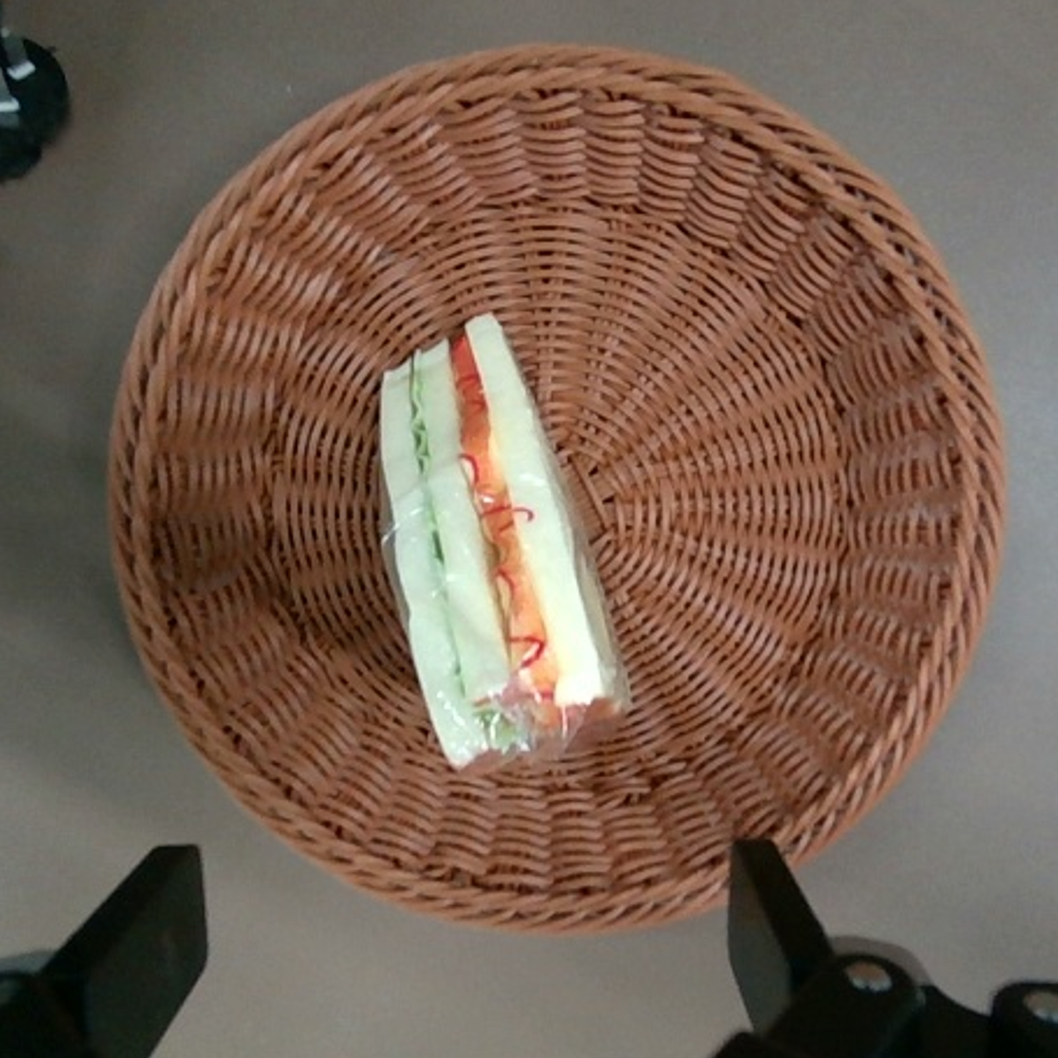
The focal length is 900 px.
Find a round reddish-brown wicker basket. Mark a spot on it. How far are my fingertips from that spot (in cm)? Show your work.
Where the fingertips would meet: at (515, 849), depth: about 16.3 cm
Round reddish-brown wicker basket: at (749, 352), depth: about 32.2 cm
Forward = object depth - fingertip depth = 32.2 - 16.3 = 15.9 cm
Right of the fingertips: about 7.2 cm
Down from the fingertips: about -12.7 cm
Total distance = sqrt(forward^2 + right^2 + down^2) = sqrt(15.9^2 + 7.2^2 + (-12.7)^2) = 21.6 cm
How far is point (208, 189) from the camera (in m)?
0.329
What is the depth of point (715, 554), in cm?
33.1
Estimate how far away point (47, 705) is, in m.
0.363
